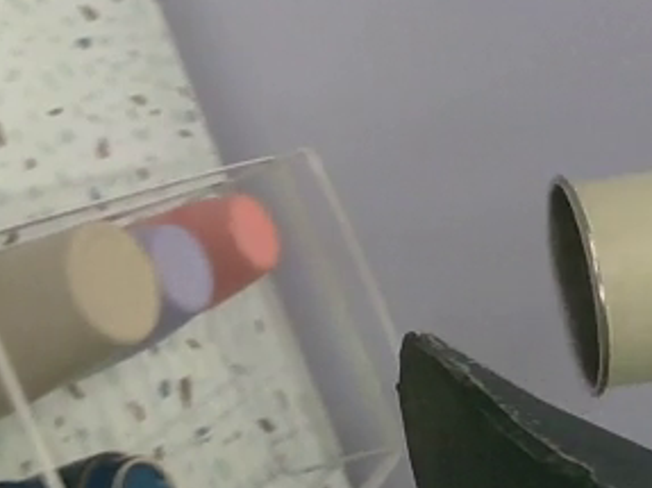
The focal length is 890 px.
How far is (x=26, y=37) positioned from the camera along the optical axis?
2.225 feet

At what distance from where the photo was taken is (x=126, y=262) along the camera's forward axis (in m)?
0.409

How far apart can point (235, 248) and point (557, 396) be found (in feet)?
1.278

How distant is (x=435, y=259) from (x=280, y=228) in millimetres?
159

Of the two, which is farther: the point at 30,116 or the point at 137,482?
the point at 30,116

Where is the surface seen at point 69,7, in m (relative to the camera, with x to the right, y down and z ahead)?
(-0.224, -0.207, 0.743)

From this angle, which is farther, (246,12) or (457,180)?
(246,12)

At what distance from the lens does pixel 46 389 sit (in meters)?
0.416

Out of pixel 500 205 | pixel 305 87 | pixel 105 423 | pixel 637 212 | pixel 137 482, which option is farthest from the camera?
pixel 305 87

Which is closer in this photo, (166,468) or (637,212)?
(637,212)

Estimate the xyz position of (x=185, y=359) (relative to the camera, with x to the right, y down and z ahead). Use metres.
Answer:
(-0.115, 0.093, 0.713)

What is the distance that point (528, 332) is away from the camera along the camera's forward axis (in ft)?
2.679

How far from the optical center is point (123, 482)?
1.405ft

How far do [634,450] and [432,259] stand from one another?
2.439ft

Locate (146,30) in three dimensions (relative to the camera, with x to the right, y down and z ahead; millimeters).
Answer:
(-175, -208, 842)

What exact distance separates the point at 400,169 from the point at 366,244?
7.9 cm

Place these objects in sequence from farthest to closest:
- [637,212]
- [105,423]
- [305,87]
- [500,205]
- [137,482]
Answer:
[305,87], [500,205], [105,423], [137,482], [637,212]

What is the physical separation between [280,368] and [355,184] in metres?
0.189

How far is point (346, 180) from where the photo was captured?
2.845ft

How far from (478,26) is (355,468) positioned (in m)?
0.436

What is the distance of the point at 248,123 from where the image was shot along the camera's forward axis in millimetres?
900

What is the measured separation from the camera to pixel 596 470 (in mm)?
93

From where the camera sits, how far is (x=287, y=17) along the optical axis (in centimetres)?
87.3
